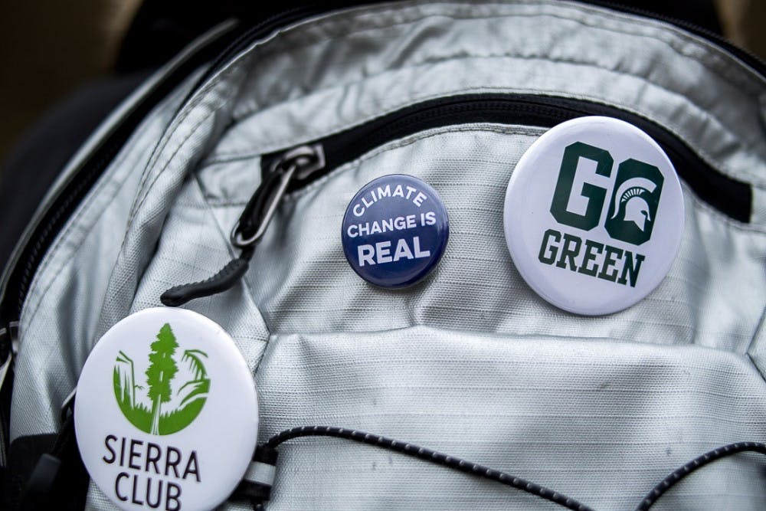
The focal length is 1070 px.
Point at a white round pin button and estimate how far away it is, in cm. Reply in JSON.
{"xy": [594, 214], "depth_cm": 30.2}
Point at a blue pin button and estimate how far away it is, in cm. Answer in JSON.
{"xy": [395, 230], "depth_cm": 30.1}
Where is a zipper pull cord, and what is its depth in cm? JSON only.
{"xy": [253, 224], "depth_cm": 32.1}
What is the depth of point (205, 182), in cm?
33.6
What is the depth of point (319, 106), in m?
0.34
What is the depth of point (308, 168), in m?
0.33
